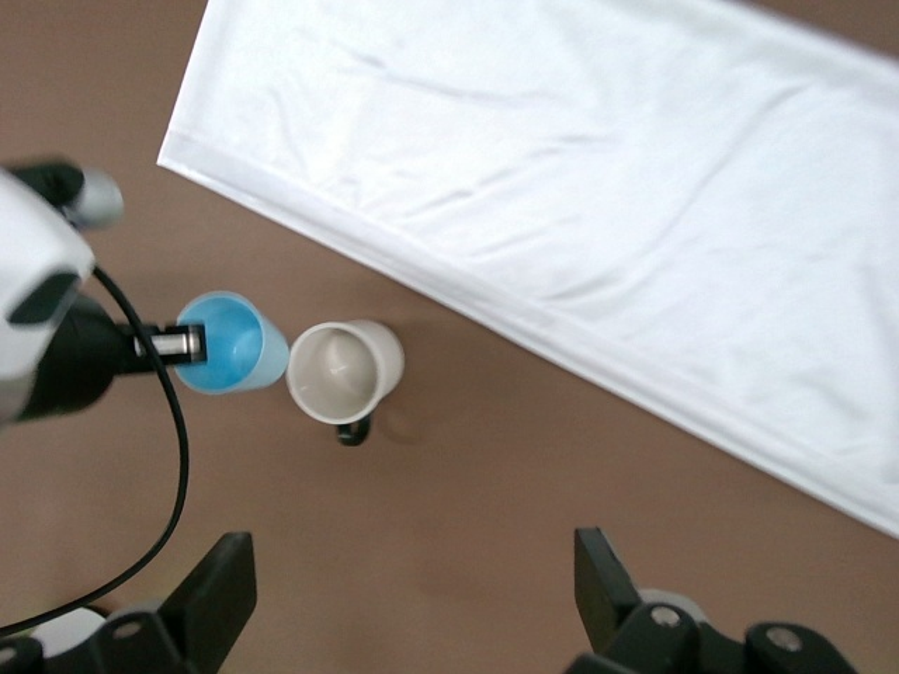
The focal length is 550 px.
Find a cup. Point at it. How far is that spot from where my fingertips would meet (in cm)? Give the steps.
Where the fingertips would meet: pixel (417, 537), depth ≈ 16.4 cm
Cup: pixel (344, 365), depth ≈ 55.0 cm
Forward = object depth - fingertip depth = 55.0 - 16.4 = 38.6 cm
Right of the fingertips ≈ -9.8 cm
Down from the fingertips ≈ -3.3 cm
Straight-line distance = √(forward² + right² + down²) = √(38.6² + (-9.8)² + (-3.3)²) = 40.0 cm
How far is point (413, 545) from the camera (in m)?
0.599
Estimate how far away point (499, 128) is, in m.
0.524
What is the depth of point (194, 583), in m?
0.119
